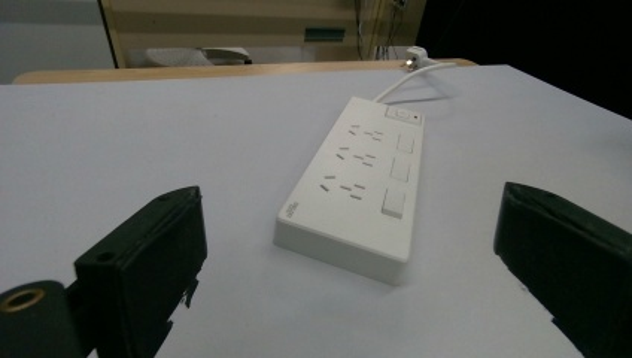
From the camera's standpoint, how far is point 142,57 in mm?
1292

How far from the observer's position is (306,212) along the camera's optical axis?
0.213m

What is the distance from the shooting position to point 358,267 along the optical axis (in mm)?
206

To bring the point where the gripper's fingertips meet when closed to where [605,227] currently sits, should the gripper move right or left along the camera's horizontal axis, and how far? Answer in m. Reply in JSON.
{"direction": "right", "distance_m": 0.051}

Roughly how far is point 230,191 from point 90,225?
0.094 m

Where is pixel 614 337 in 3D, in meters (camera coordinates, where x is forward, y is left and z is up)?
(0.061, -0.056, -0.030)

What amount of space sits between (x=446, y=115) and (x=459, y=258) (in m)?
0.245

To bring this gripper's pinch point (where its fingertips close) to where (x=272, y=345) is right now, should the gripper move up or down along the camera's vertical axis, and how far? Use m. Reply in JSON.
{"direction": "down", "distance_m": 0.079}

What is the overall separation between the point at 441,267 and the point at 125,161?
0.849 ft

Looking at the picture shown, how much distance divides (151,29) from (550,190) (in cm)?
140.0

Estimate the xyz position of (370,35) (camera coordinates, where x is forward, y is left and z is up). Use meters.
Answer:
(1.544, -0.259, 0.690)

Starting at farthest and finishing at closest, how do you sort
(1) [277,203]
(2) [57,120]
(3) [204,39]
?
1. (3) [204,39]
2. (2) [57,120]
3. (1) [277,203]

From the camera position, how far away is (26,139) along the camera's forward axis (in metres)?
0.271

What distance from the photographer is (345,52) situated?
1654 mm

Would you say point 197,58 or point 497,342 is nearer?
point 497,342

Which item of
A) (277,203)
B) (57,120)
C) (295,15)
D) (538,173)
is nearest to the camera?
(277,203)

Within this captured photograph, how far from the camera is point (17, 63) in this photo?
108.9 cm

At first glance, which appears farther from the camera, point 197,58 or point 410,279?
point 197,58

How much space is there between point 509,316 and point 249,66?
0.467 m

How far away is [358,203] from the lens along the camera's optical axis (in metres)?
0.226

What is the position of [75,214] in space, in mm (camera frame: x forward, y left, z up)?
(217, 163, -23)

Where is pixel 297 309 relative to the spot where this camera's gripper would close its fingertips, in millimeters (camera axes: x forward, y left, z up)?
(72, 20, -67)

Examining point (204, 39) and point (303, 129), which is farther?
point (204, 39)

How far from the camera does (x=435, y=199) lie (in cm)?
28.0

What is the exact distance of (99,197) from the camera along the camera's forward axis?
0.759ft

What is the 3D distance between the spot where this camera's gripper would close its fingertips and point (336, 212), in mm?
104

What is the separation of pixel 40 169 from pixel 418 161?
300 millimetres
